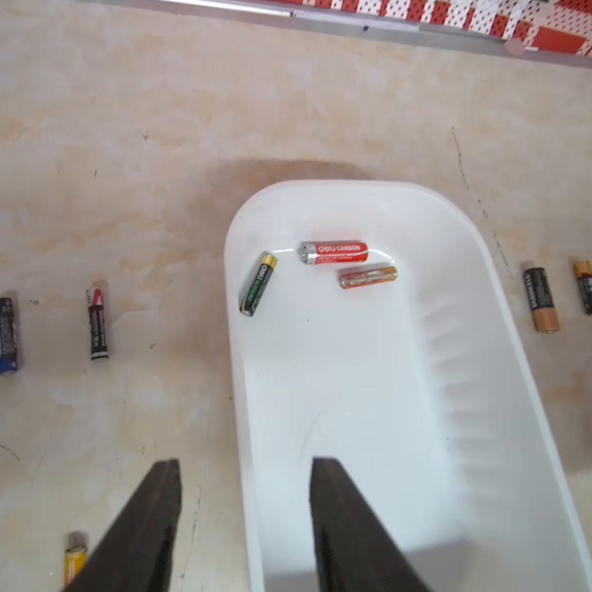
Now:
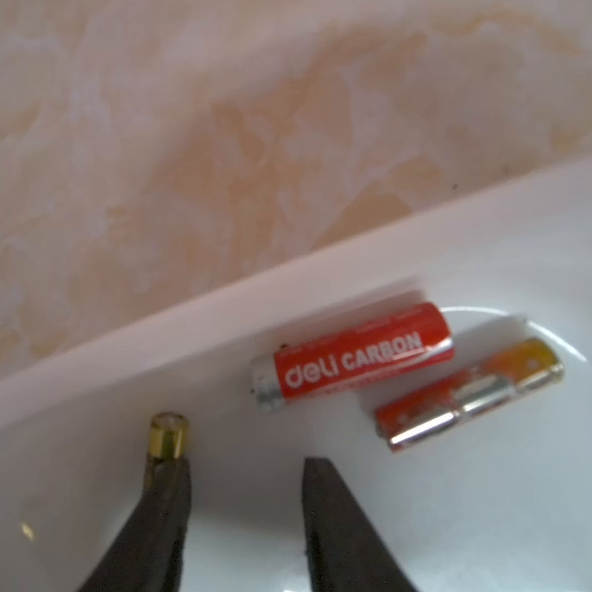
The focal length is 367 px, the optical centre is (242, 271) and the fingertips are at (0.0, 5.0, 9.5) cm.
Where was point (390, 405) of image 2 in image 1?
[345, 274]
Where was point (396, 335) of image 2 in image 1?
[350, 245]
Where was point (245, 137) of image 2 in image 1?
[270, 174]
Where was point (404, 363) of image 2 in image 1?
[352, 254]
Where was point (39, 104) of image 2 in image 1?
[186, 138]
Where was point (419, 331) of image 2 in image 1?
[359, 245]
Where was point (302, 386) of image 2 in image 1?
[320, 257]
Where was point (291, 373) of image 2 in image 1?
[317, 250]
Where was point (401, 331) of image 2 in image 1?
[352, 244]
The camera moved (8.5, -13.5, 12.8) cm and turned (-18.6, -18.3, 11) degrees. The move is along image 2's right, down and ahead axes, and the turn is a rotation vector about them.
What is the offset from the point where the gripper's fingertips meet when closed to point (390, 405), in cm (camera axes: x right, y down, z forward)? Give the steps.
Match in image 1: (345, 274)
Lens distortion: small
Without the rotation = (345, 274) rotated by (18.6, 18.3, -11) degrees = (488, 102)
Disparity in y = 102 - 405 = -303 px
Pixels from centre = 102 - 271 = -169 px
Depth = (focal length * move down - pixels from centre * move ahead) / disparity = (367 * (-13.5) - (-169) * 12.8) / (-303) = (-4954.5 - (-2163.2)) / (-303) = -2791.3 / (-303) = 9.2 cm
Right of the camera ~ 3.7 cm
Down from the camera ~ 3.2 cm
Offset = (right, down, depth) - fingertips = (3.7, 3.2, 9.2) - (0.0, 5.0, 9.5) = (3.7, -1.8, -0.3) cm
Is that point where the fingertips would close? no
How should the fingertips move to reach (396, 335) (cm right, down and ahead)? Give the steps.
Match in image 1: (350, 245)
Lens distortion: small
Without the rotation = (350, 245) rotated by (18.6, 18.3, -11) degrees = (493, 61)
Disparity in y = 61 - 335 = -274 px
Pixels from centre = 61 - 271 = -210 px
Depth = (focal length * move down - pixels from centre * move ahead) / disparity = (367 * (-13.5) - (-210) * 12.8) / (-274) = (-4954.5 - (-2688)) / (-274) = -2266.5 / (-274) = 8.3 cm
Right of the camera = (x - centre x) * depth / focal length = (396 - 242) * 8.3 / 367 = 3.5 cm
Down from the camera = (y - centre y) * depth / focal length = (335 - 271) * 8.3 / 367 = 1.4 cm
Offset = (right, down, depth) - fingertips = (3.5, 1.4, 8.3) - (0.0, 5.0, 9.5) = (3.5, -3.6, -1.2) cm
Is that point where the fingertips would close? no
